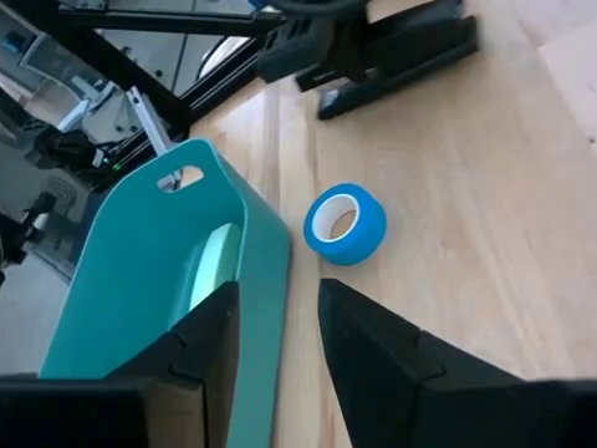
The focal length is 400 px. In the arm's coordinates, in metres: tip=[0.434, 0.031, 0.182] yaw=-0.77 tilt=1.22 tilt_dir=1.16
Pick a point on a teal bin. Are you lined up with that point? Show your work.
Teal bin: at (151, 260)
Where the gripper would land if it went straight down: (499, 427)
Offset right in the picture ≈ -0.265 m
Offset up in the picture ≈ 0.207 m
Picture right, in the arm's axes = (cos(yaw), sin(yaw)) = (cos(-0.77), sin(-0.77)) = (0.718, -0.696)
Picture up, in the arm's axes = (-sin(yaw), cos(yaw)) = (0.696, 0.718)
Move = offset right × picture right + offset up × picture up = -0.265 × (0.718, -0.696) + 0.207 × (0.696, 0.718) = (-0.046, 0.333) m
Target = tip + move = (0.434, 0.031) + (-0.046, 0.333) = (0.388, 0.364) m
Distance to move = √((-0.046)² + 0.333²) = 0.336 m
Lined up (within 0.02 m)? 0.336 ≥ 0.02, so no
